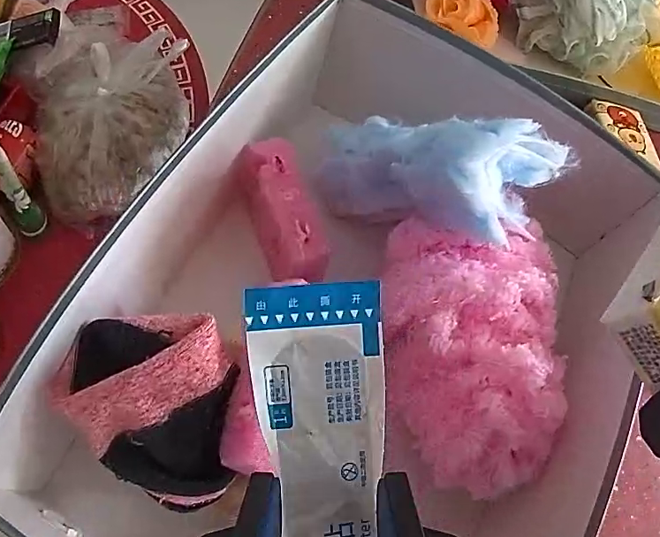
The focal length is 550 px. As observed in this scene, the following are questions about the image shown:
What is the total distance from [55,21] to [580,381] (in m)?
0.588

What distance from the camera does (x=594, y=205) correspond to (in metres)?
0.294

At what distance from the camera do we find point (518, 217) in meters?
0.230

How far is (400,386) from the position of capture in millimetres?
247

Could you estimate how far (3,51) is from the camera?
1.529ft

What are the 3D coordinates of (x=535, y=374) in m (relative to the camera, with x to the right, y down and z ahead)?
(0.084, 0.042, 0.208)

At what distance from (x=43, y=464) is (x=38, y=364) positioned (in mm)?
72

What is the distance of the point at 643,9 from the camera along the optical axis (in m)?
0.347

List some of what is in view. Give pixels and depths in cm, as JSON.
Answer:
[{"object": "wispy pale-blue tuft", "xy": [439, 164], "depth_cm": 21.3}]

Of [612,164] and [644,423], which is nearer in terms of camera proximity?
[644,423]

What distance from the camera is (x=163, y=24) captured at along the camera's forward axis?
625 millimetres

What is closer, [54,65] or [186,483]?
[186,483]

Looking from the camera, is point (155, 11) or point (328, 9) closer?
point (328, 9)

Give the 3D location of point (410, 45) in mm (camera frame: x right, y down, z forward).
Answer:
(42, -121, 274)

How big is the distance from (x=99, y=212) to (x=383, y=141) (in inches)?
12.17

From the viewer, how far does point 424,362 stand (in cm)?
23.0

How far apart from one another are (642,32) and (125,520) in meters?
0.483

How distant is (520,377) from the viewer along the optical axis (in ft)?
0.684
